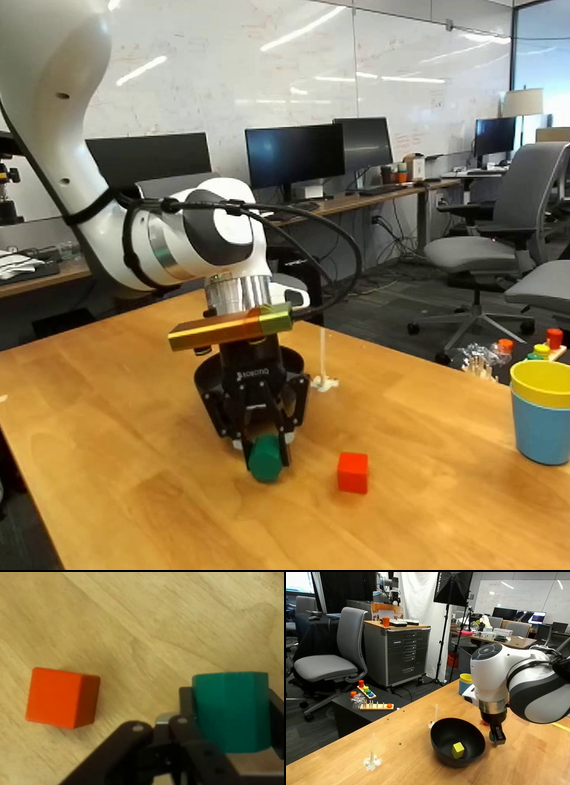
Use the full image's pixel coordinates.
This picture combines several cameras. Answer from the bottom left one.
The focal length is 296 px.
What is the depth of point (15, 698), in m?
0.212
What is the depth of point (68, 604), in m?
0.209
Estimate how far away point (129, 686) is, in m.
0.199
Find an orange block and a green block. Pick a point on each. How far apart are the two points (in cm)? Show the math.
Orange block: at (53, 696), depth ~ 17.6 cm
Green block: at (231, 709), depth ~ 13.9 cm
Offset across the image ~ 9.8 cm
Depth offset = 17.6 - 13.9 = 3.7 cm
Total distance = sqrt(offset across the image**2 + depth offset**2) = sqrt(9.8**2 + 3.7**2) = 10.5 cm
